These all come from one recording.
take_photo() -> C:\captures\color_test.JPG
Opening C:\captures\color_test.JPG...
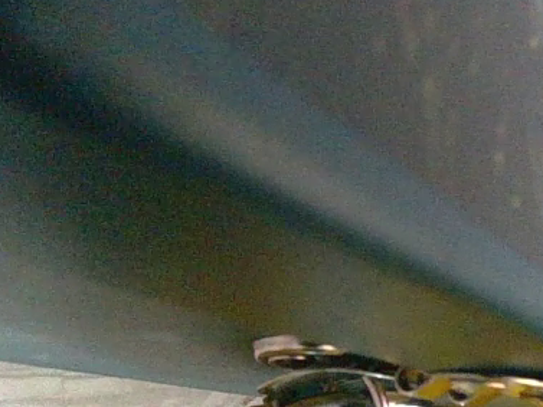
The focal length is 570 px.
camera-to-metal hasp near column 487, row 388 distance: 2.9 inches.
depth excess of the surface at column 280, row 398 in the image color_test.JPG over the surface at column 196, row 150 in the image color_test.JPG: 2.0 inches.
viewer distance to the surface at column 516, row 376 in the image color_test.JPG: 2.7 inches.
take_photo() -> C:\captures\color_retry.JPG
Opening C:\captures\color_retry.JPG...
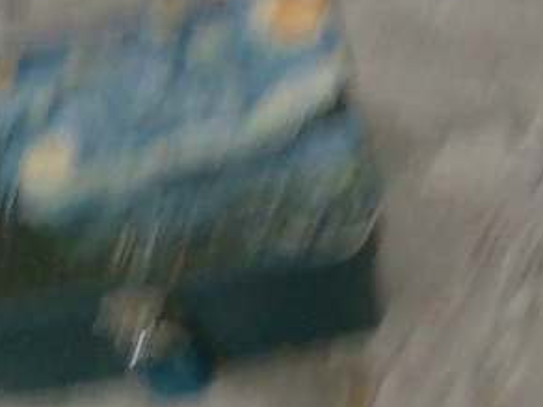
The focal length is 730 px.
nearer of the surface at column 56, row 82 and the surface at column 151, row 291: The surface at column 151, row 291.
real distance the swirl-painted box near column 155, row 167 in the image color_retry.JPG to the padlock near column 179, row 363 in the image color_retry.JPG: 2.8 inches.
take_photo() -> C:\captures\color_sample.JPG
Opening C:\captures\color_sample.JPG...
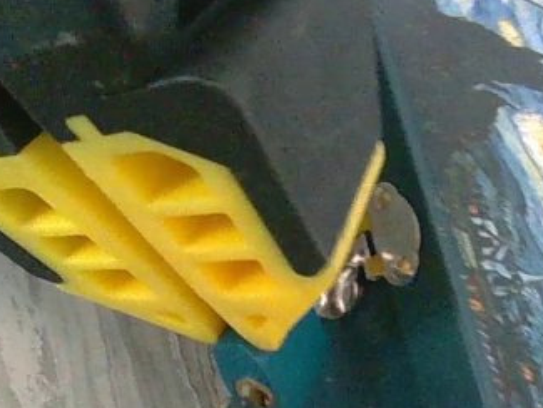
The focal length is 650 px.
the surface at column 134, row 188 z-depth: 3.2 inches.
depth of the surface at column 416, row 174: 5.6 inches.
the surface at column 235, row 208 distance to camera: 3.2 inches.
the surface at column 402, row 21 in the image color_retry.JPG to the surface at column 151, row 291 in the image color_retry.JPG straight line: 8.9 inches.
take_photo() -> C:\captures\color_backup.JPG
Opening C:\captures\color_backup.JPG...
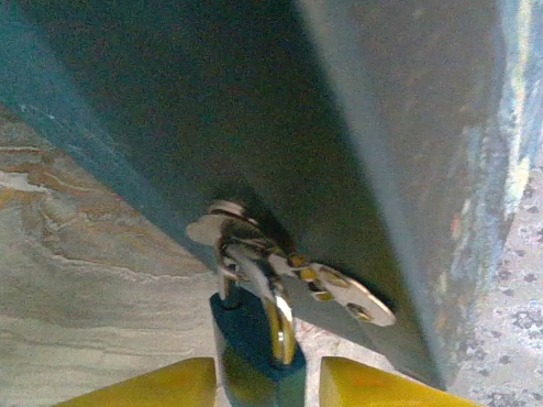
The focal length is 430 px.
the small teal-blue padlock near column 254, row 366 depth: 3.4 inches.
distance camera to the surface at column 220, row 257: 3.2 inches.
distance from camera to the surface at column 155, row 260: 4.7 inches.
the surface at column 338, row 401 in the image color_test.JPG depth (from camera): 3.1 inches.
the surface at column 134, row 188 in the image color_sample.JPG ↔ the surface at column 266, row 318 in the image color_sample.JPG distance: 1.5 inches.
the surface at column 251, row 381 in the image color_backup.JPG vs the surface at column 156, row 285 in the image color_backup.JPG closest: The surface at column 251, row 381 in the image color_backup.JPG.
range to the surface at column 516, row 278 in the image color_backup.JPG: 23.0 inches.
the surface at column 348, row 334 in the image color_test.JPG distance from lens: 2.5 inches.
